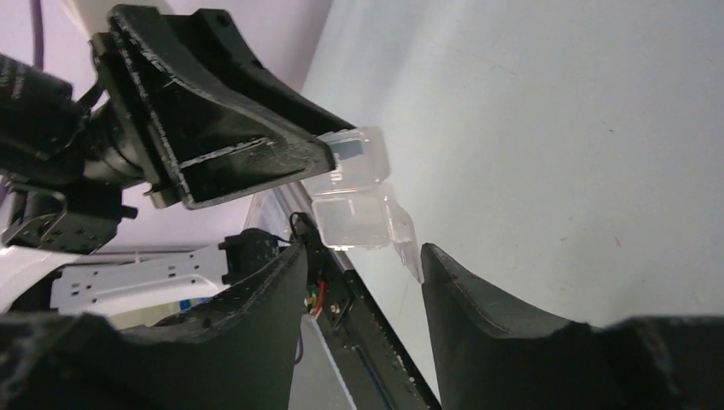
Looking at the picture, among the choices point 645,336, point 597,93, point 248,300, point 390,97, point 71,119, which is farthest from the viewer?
point 390,97

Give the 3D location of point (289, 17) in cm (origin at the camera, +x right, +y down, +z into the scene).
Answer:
(-12.9, -32.4, 62.6)

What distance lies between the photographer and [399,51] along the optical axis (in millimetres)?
466

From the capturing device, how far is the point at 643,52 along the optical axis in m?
0.258

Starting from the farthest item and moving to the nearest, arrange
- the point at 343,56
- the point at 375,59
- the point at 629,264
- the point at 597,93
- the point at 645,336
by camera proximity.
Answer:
the point at 343,56, the point at 375,59, the point at 597,93, the point at 629,264, the point at 645,336

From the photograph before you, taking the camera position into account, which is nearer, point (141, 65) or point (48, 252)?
point (141, 65)

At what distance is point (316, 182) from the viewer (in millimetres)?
177

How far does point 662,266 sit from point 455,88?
0.245m

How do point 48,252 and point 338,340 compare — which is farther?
point 338,340

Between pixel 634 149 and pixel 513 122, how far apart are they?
0.101 metres

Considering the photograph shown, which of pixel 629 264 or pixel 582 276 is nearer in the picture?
pixel 629 264

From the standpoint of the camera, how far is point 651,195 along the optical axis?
0.250 m

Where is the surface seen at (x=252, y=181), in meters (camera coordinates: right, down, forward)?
(-0.056, -0.013, 0.184)

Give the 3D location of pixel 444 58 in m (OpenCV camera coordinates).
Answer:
(0.088, -0.164, 0.406)

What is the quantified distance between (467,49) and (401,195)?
177 millimetres

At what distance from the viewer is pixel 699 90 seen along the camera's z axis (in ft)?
0.764

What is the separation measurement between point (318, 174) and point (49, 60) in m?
0.589

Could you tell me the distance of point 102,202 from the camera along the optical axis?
10.37 inches

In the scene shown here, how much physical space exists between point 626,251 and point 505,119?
0.494ft

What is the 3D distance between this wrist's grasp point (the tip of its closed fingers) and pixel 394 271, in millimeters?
311

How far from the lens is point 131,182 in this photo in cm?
24.6

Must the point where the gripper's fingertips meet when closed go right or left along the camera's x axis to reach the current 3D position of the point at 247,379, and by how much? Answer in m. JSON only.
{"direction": "left", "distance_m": 0.022}

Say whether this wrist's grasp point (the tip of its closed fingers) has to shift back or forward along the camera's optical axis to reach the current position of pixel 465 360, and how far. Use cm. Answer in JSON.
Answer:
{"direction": "back", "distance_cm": 7.0}

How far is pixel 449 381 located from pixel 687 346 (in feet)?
0.233

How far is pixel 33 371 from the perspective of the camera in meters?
0.032

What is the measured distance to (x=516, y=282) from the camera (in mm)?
325

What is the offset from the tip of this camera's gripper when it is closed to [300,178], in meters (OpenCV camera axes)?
(-0.029, -0.030, 0.023)
